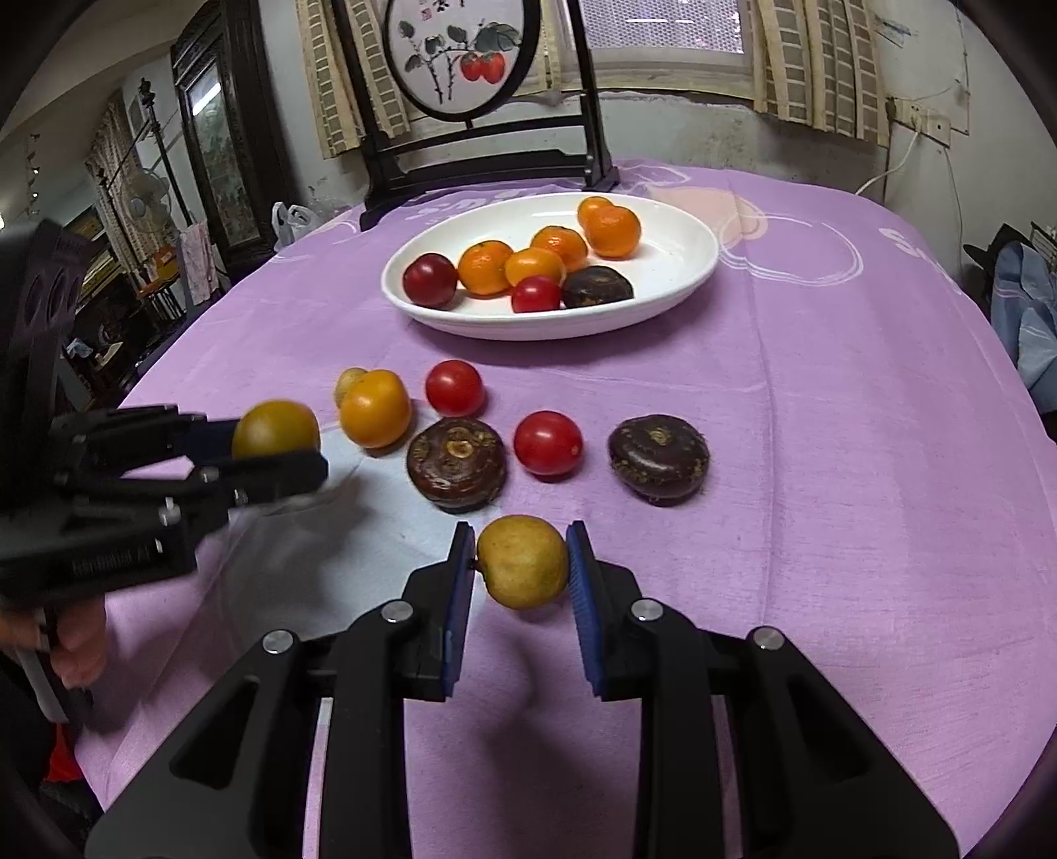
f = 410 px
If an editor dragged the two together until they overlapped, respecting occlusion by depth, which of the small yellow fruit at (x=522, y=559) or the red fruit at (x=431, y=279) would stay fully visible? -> the small yellow fruit
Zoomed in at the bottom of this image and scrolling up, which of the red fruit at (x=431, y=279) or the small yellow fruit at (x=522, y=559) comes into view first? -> the small yellow fruit
